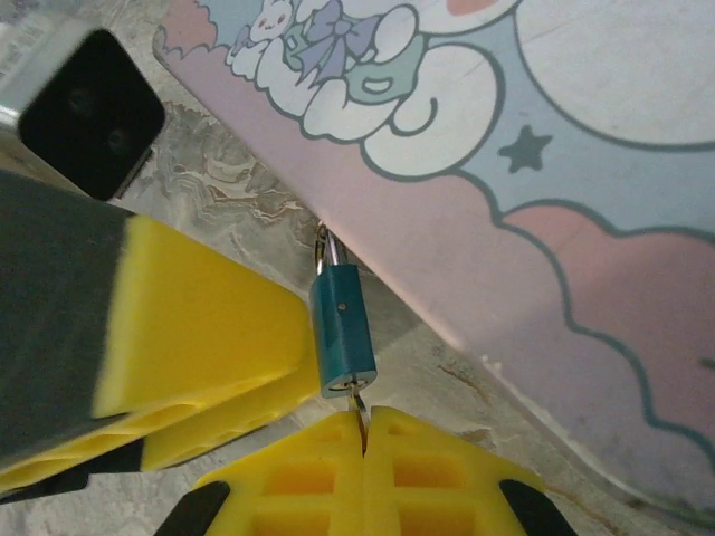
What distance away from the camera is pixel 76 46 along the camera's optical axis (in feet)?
0.39

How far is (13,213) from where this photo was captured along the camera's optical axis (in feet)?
0.25

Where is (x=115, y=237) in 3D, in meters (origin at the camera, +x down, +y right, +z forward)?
(-0.005, -0.042, 0.075)

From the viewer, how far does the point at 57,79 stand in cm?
11.6

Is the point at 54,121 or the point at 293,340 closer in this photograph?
the point at 293,340

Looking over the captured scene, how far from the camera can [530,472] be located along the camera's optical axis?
0.07 m

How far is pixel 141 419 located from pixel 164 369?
0.01 meters

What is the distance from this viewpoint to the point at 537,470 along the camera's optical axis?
0.343 feet

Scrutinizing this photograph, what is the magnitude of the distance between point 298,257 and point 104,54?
0.09 meters

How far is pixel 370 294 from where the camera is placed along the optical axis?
0.492 feet

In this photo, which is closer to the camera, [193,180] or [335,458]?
[335,458]

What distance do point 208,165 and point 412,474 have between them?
0.21 m

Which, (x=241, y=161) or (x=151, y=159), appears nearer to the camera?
(x=241, y=161)

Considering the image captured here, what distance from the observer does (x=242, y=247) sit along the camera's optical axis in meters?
0.20

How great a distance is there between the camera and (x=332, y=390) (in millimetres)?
95

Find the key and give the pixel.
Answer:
(359, 400)

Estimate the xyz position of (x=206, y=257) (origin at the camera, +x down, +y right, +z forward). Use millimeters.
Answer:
(-2, -29, 82)
